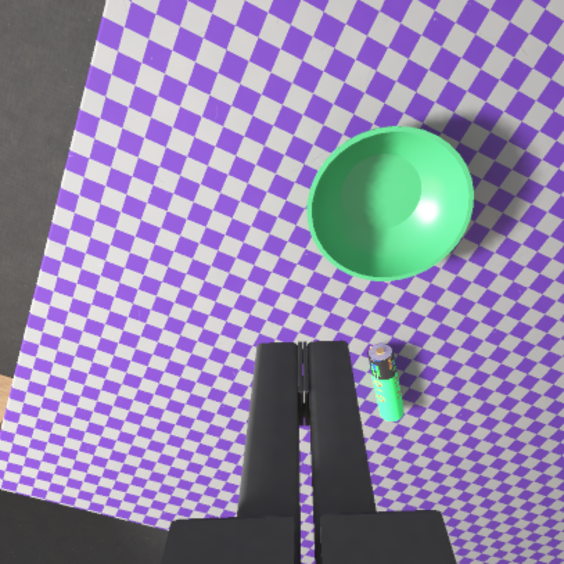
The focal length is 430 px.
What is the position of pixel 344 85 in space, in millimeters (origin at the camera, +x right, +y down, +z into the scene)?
(38, -122, 255)

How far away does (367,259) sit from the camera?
0.30 metres

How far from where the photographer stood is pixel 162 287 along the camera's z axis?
339mm

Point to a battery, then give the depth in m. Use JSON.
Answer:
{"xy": [385, 381], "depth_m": 0.356}

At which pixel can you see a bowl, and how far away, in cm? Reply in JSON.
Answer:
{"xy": [390, 203], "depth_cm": 29.1}

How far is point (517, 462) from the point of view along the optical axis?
438 mm

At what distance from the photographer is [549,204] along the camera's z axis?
0.29 m

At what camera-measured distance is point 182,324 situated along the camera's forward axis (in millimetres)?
357

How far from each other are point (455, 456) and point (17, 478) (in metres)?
0.43

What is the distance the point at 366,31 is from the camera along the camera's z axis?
0.24m

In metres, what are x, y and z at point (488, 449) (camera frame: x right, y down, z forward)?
(0.202, 0.162, 0.429)

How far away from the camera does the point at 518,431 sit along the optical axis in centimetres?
41.5

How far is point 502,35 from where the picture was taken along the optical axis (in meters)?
0.24
